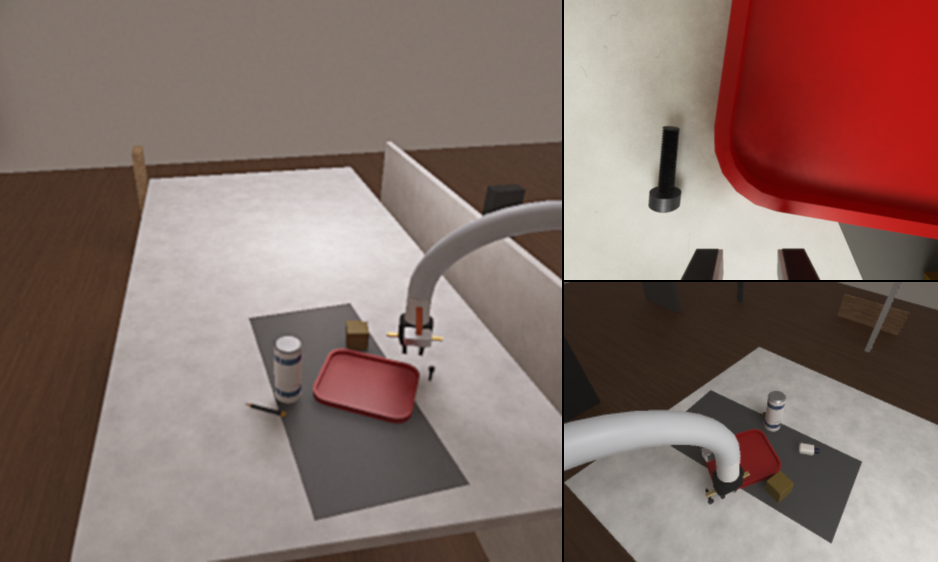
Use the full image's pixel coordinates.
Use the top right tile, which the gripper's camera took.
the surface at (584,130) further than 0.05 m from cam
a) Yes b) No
a) Yes
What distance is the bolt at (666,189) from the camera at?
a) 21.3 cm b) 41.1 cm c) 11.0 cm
c) 11.0 cm
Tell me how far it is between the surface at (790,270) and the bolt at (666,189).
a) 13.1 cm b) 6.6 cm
b) 6.6 cm
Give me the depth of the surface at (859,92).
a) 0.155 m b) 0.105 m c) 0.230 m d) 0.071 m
b) 0.105 m
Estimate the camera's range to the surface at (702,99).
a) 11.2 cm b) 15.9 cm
a) 11.2 cm
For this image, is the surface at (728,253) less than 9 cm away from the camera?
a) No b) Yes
a) No
